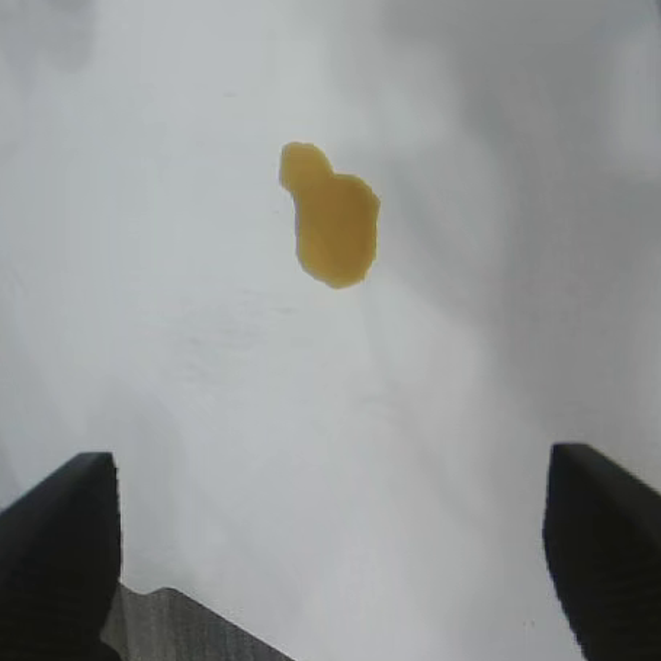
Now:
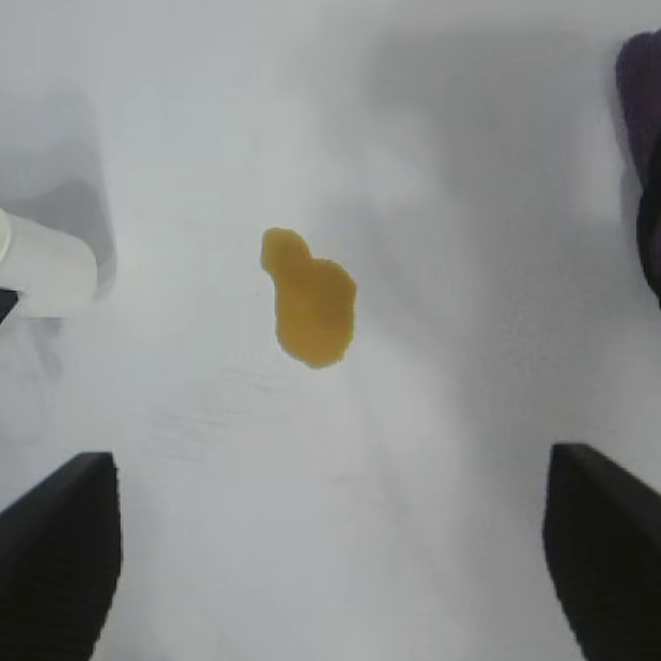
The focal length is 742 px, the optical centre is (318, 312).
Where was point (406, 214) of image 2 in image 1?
[432, 122]
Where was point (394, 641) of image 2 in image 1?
[414, 558]
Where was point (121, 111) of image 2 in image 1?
[132, 21]
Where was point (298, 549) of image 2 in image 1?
[318, 470]
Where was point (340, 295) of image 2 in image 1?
[363, 212]
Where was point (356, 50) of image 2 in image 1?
out of view
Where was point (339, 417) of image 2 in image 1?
[360, 337]
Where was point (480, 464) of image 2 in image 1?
[505, 382]
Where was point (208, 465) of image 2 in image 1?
[227, 387]
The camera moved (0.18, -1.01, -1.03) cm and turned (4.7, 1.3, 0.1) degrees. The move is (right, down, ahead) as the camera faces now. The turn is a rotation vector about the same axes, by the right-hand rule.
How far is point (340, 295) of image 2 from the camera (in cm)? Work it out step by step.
In image 1: (363, 212)
Lens distortion: small
With the camera's turn undone = (363, 212) rotated by (-4.7, -1.3, -0.1) degrees = (346, 273)
Parallax in y = 273 - 295 = -22 px
Pixels from centre = 273 - 312 = -39 px
Depth = (focal length * move down - pixels from centre * move ahead) / parallax = (742 * (-1.01) - (-39) * (-1.03)) / (-22) = (-749.42 - 40.17) / (-22) = -789.59 / (-22) = 35.9 cm
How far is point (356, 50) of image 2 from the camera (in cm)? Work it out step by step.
In image 1: out of view, so can't triangulate
Estimated depth: about 34.8 cm
